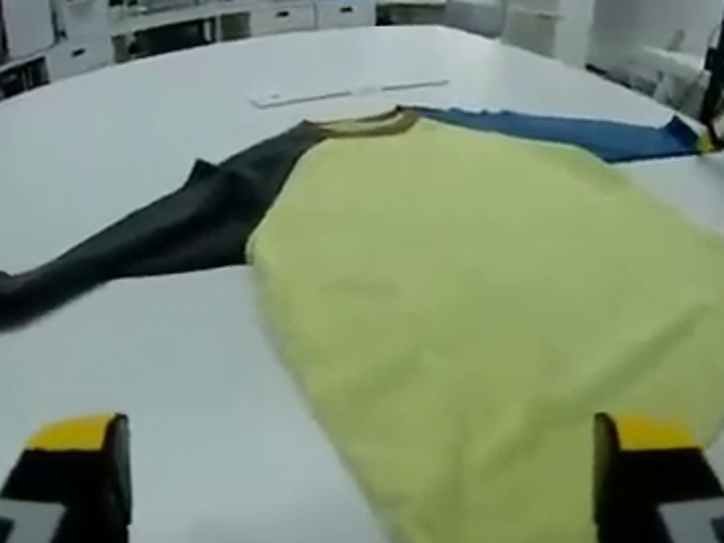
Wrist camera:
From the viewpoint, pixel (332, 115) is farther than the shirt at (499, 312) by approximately 10 inches.
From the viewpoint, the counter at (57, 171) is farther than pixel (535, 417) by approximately 8 inches.
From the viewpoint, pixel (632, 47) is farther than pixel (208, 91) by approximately 122 inches.
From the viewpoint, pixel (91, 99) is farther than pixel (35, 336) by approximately 16 inches.
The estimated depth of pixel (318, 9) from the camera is 85 inches.
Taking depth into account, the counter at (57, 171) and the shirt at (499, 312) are 18 inches apart.
